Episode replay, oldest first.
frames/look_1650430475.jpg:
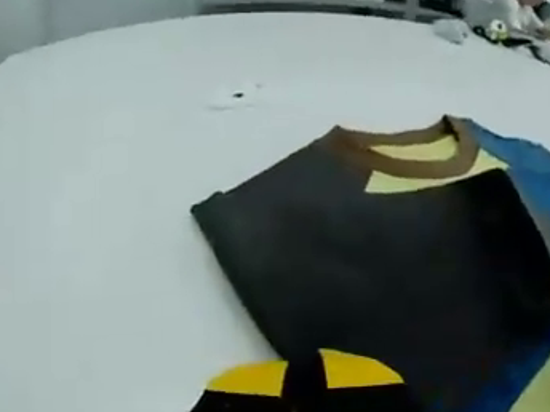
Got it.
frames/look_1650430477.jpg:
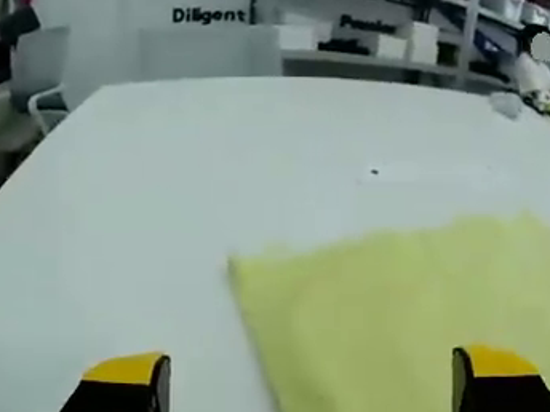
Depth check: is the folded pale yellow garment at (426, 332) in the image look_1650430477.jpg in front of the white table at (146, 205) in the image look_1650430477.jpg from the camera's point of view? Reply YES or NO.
YES.
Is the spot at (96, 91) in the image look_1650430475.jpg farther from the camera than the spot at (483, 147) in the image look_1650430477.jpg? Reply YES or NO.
NO.
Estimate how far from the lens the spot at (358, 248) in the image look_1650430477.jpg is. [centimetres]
~27.3cm.
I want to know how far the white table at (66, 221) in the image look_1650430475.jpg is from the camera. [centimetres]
~17.9cm.
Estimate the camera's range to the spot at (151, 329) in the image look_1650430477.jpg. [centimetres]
~19.9cm.
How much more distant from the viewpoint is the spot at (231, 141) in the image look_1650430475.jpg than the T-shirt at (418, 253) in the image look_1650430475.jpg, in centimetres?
~9.3cm.
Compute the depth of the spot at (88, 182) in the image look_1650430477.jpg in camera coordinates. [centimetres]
~35.4cm.
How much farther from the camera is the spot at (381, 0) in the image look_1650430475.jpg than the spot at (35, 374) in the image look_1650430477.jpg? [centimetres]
183.6cm.
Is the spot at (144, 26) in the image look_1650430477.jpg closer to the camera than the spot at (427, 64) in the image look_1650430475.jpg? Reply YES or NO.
NO.
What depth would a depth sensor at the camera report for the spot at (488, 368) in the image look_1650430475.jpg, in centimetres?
~10.9cm.
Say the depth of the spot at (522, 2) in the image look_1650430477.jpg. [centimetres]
~198.8cm.
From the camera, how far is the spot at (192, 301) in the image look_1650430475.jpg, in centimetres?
~14.4cm.
